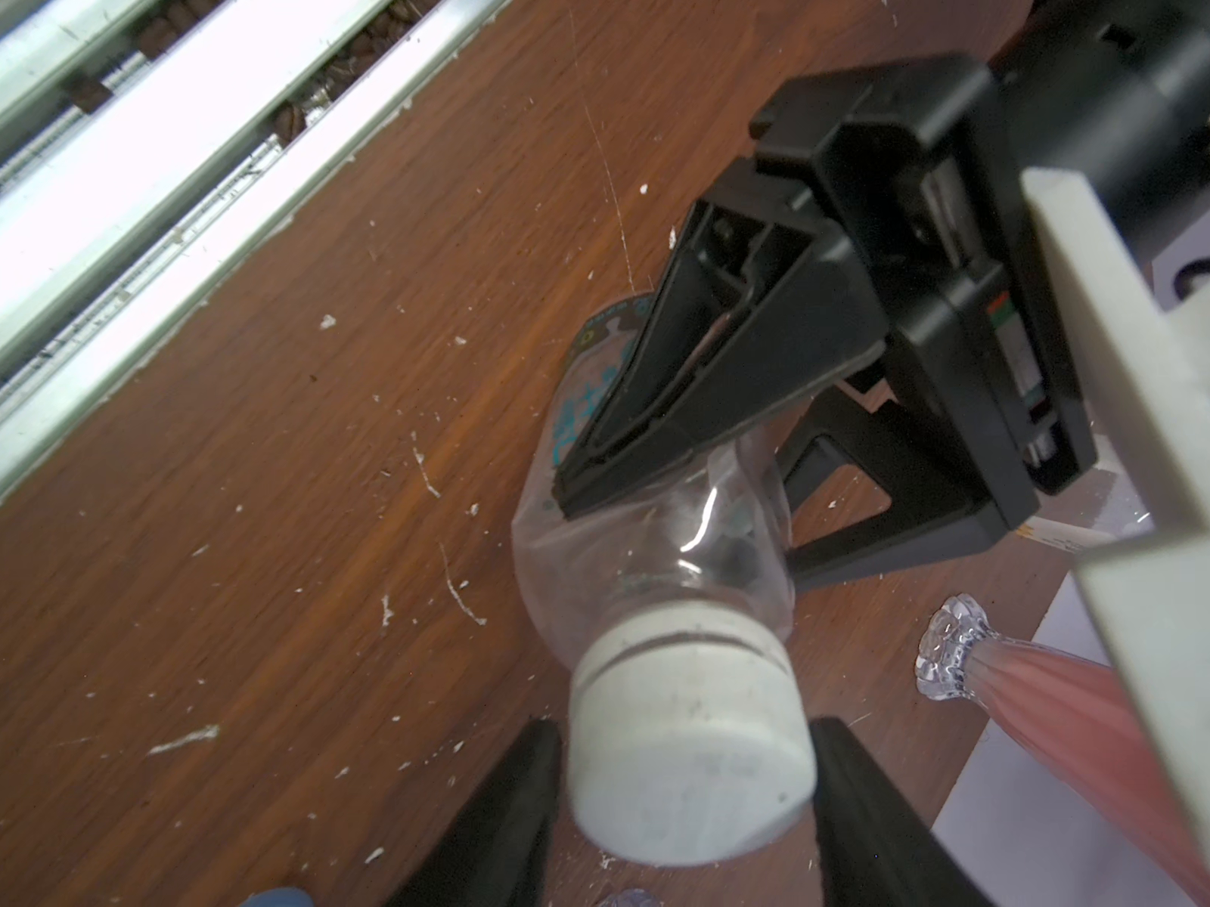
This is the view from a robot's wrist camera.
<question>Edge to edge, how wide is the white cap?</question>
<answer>4.0 centimeters</answer>
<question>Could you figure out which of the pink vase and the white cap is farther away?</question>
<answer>the pink vase</answer>
